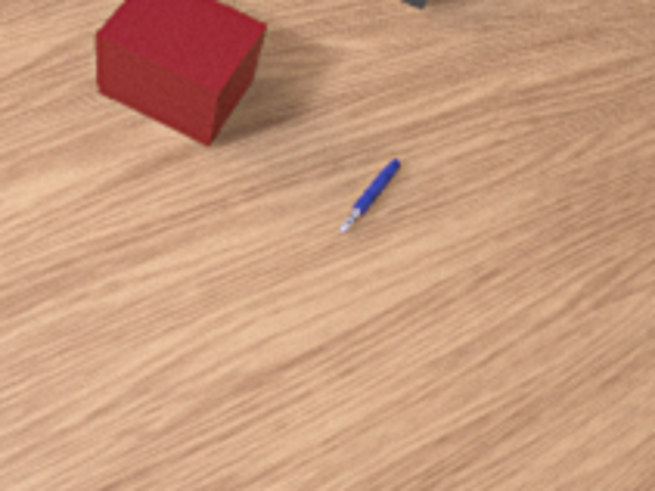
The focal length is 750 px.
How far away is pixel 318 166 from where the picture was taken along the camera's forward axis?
1.192ft

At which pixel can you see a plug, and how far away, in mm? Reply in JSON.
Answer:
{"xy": [370, 194], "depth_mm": 355}

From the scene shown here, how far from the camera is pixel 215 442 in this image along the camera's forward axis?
11.79 inches

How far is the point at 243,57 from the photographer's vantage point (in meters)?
0.326

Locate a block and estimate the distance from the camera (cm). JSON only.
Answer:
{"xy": [178, 57], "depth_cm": 31.8}

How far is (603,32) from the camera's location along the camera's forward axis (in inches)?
17.89

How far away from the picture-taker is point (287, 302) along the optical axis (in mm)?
331

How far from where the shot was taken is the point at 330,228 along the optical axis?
351mm

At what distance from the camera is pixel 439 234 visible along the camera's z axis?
36.3 centimetres
